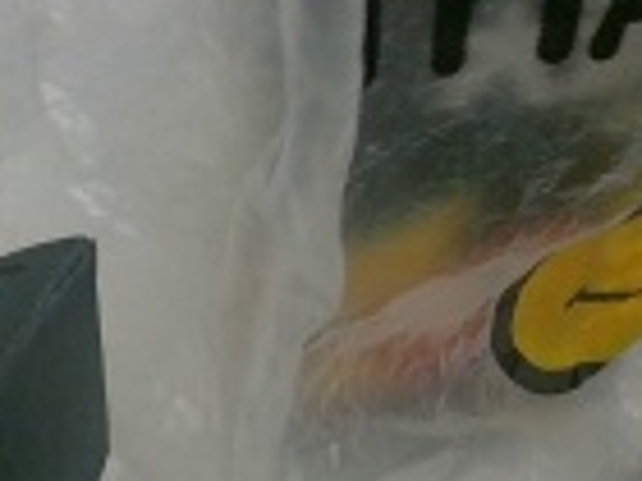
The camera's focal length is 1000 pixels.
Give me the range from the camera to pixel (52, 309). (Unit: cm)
approx. 9.0 centimeters
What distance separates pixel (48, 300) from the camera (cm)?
approx. 9.0 centimeters
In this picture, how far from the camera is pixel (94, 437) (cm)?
approx. 9.9 centimeters
